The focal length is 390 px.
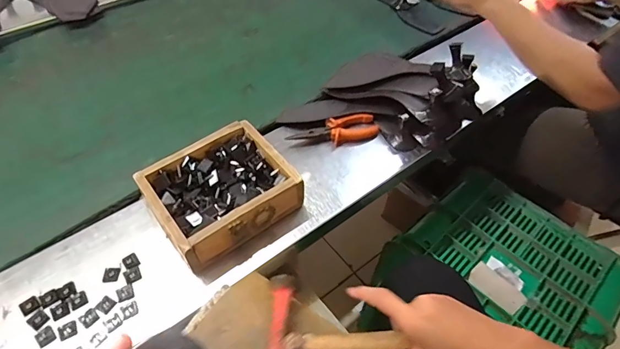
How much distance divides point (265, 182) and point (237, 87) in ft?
0.995

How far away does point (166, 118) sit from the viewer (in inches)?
28.43

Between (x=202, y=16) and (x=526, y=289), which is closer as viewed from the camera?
(x=526, y=289)

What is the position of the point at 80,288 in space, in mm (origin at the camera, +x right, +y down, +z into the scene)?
(-287, 142, 483)

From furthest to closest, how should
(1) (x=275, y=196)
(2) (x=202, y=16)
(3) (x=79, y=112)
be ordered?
(2) (x=202, y=16)
(3) (x=79, y=112)
(1) (x=275, y=196)

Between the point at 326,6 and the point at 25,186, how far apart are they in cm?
76.7

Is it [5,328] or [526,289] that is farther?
[526,289]

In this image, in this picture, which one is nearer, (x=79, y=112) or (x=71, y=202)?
(x=71, y=202)

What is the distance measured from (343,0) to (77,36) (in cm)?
65.0

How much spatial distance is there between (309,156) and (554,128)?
1.869 ft

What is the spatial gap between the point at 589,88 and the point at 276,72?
0.554 meters

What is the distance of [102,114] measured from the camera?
716 millimetres

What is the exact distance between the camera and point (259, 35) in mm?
884

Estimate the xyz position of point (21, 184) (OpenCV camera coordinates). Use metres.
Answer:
(-0.468, 0.016, 0.629)

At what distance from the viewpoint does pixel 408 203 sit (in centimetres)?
142.3

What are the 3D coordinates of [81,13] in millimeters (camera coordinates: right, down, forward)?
(-530, -373, 897)

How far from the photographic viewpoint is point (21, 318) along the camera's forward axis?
0.459 metres

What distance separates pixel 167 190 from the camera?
53.3cm

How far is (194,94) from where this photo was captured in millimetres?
762

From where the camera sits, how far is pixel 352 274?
4.642 feet

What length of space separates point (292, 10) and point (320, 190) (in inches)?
22.63

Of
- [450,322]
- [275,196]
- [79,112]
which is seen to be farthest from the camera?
[79,112]

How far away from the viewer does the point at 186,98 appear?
0.755 m
